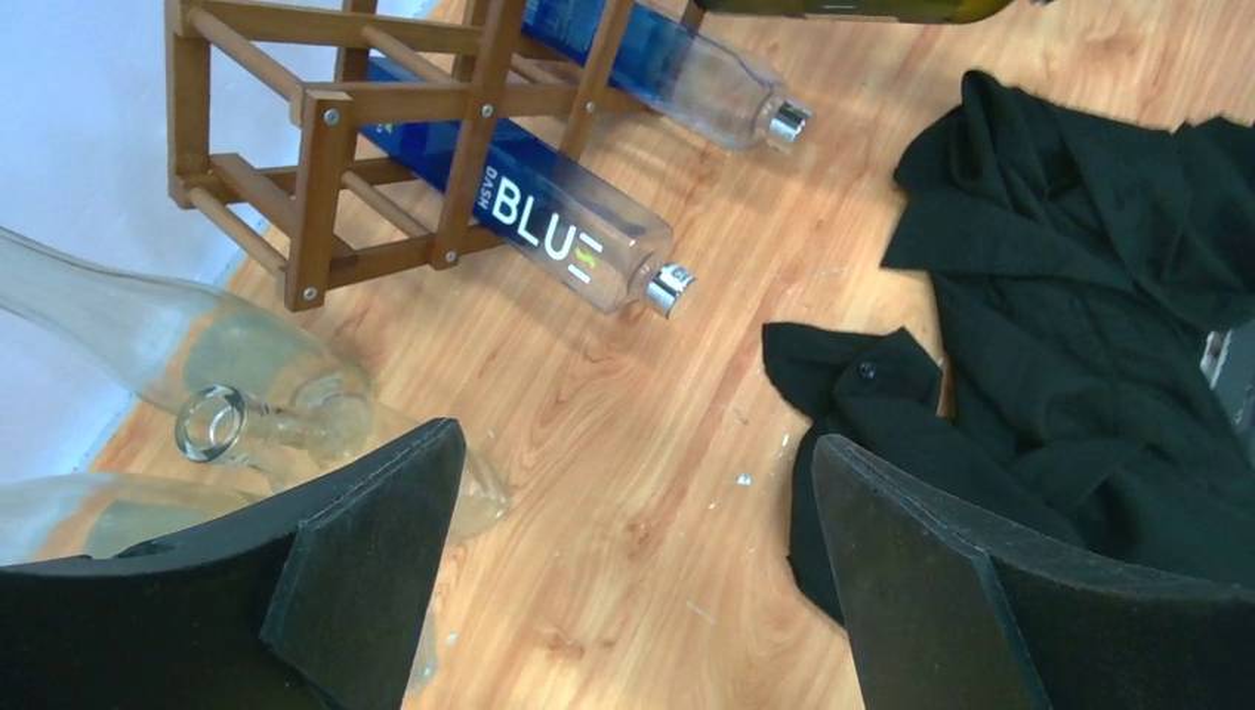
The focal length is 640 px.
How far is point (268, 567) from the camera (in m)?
0.075
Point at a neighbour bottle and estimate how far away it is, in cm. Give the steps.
Pixel: (176, 336)
Opposite edges: (157, 405), (192, 283)
Apparent size = √((192 - 157)² + (405 - 283)²) = 127 px
True size ≈ 7.3 cm
Distance from the camera = focal length × true size / apparent size = 640 × 7.3 / 127 = 36.8 cm
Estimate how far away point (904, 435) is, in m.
0.402
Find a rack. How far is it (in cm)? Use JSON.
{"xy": [463, 95], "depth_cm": 37.4}
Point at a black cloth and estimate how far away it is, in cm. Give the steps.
Pixel: (1073, 230)
Opposite edges: (764, 346), (1202, 346)
Apparent size = 1202 - 764 = 438 px
True size ≈ 29.1 cm
Distance from the camera = focal length × true size / apparent size = 640 × 29.1 / 438 = 42.5 cm
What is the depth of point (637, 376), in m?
0.487
